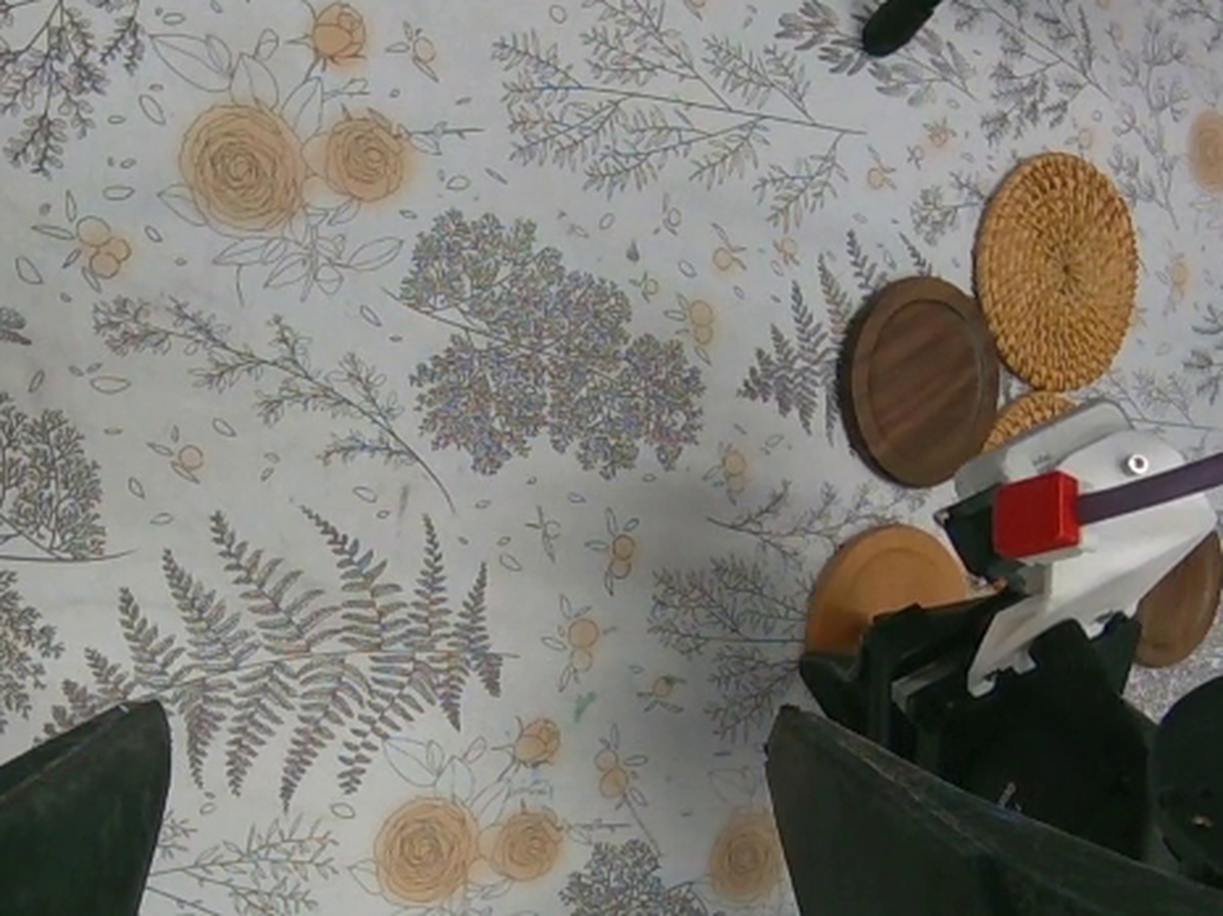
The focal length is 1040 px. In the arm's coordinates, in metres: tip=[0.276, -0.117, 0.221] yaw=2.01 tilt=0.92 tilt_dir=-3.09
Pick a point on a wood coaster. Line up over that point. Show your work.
Wood coaster: at (924, 354)
Where the gripper would land: (195, 633)
Offset right in the picture ≈ 0.304 m
Offset up in the picture ≈ 0.113 m
Picture right, in the arm's axes = (cos(yaw), sin(yaw)) = (cos(2.01), sin(2.01)) = (-0.425, 0.905)
Picture up, in the arm's axes = (-sin(yaw), cos(yaw)) = (-0.905, -0.425)
Move = offset right · picture right + offset up · picture up = 0.304 · (-0.425, 0.905) + 0.113 · (-0.905, -0.425) = (-0.231, 0.227) m
Target = tip + move = (0.276, -0.117) + (-0.231, 0.227) = (0.045, 0.110) m
Distance to move = √((-0.231)² + 0.227²) = 0.324 m
Lined up before the move (within 0.02 m)? 0.324 ≥ 0.02, so no
